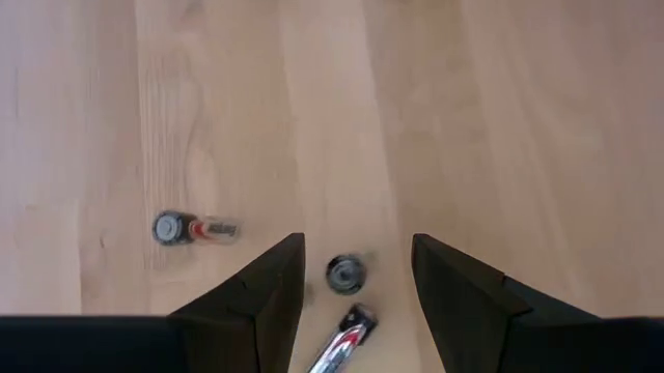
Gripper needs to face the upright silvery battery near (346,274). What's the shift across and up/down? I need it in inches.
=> Pointing the fingers straight at the upright silvery battery near (346,274) calls for a shift of 0.2 in to the left and 0.5 in down.
